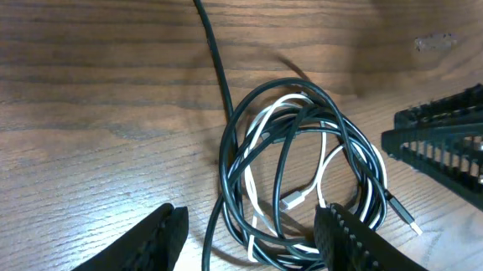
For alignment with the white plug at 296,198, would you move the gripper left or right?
Going by the photo, right.

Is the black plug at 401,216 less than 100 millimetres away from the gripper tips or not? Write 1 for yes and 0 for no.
0

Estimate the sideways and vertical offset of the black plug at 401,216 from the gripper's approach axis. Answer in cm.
Move the gripper 16.1 centimetres right and 14.5 centimetres down.

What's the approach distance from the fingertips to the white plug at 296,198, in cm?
10.4 centimetres from the fingertips.

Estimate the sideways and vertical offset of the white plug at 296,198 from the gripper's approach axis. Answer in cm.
The alignment correction needed for the white plug at 296,198 in the gripper's frame is 3.7 centimetres right and 8.2 centimetres down.

